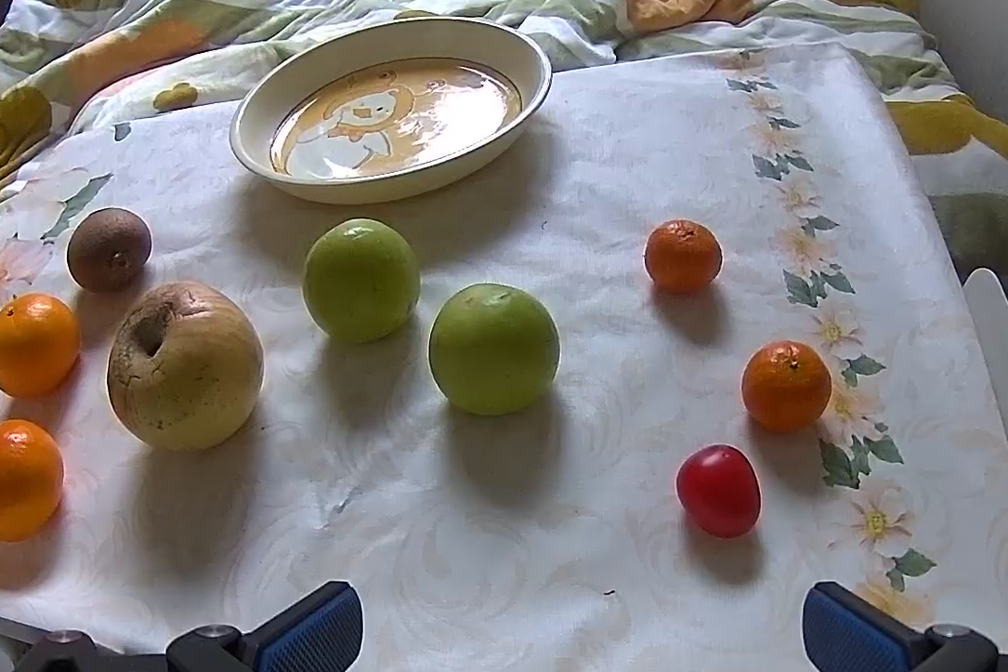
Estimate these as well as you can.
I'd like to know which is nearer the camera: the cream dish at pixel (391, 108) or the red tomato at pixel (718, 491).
the red tomato
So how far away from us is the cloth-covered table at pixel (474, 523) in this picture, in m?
0.259 metres
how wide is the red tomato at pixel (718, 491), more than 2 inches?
no
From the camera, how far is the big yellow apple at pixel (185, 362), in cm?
23.3 centimetres
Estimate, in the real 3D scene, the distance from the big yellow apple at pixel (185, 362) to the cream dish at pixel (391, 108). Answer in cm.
24.6 centimetres
